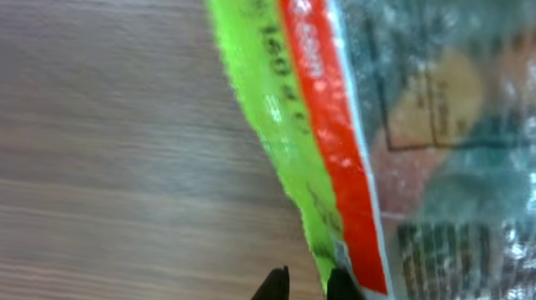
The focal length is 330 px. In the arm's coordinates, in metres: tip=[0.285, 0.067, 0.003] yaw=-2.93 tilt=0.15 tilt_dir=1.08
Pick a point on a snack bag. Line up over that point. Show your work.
Snack bag: pixel (445, 133)
Going straight down, the gripper lands at: (310, 258)
Offset right in the image ≈ 0.031 m
Offset up in the image ≈ 0.043 m
Image right, in the arm's axes = (cos(yaw), sin(yaw)) = (cos(-2.93), sin(-2.93)) = (-0.978, -0.210)
Image up, in the arm's axes = (-sin(yaw), cos(yaw)) = (0.210, -0.978)
Move = offset right × image right + offset up × image up = 0.031 × (-0.978, -0.210) + 0.043 × (0.210, -0.978) = (-0.021, -0.049) m
New position = tip + move = (0.285, 0.067) + (-0.021, -0.049) = (0.264, 0.018) m
Distance to move = √((-0.021)² + (-0.049)²) = 0.053 m
Lined up before the move (within 0.02 m)? 0.053 ≥ 0.02, so no
